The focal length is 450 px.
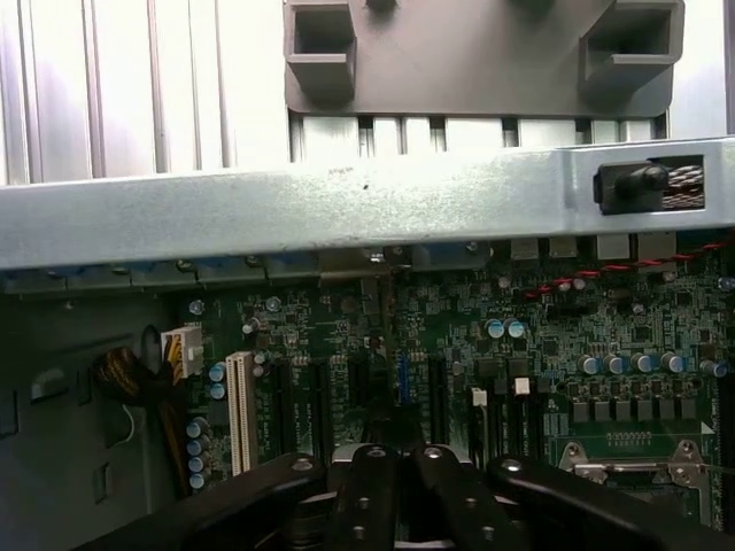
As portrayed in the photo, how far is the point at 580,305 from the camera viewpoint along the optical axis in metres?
0.219

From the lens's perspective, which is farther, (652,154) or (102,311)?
(102,311)

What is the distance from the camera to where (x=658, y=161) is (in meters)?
0.082

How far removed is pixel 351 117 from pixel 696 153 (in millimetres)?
197

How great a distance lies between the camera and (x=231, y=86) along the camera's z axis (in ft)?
0.837

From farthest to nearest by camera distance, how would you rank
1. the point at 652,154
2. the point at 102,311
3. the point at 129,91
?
the point at 129,91 > the point at 102,311 > the point at 652,154

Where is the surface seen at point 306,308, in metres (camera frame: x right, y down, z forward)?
(-0.032, 0.014, 0.238)

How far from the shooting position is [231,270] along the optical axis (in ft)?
0.423

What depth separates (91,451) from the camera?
18.1 centimetres

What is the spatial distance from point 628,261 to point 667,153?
0.139m

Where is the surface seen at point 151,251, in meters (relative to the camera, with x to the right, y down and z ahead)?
(-0.042, -0.006, 0.089)

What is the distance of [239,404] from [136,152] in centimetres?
15.5

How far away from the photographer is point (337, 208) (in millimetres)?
86

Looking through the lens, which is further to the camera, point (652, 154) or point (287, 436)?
point (287, 436)

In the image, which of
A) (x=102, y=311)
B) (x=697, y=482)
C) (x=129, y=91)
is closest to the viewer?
(x=102, y=311)

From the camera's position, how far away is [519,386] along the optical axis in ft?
0.697

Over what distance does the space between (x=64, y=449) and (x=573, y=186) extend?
19.0cm

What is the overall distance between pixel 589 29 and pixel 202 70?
0.208 meters

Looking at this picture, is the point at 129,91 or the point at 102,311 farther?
the point at 129,91

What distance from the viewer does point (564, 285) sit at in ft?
0.709

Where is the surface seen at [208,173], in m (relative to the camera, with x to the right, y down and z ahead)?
(-0.030, -0.021, 0.086)

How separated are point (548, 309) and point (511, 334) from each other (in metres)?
0.025

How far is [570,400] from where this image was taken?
0.229 metres
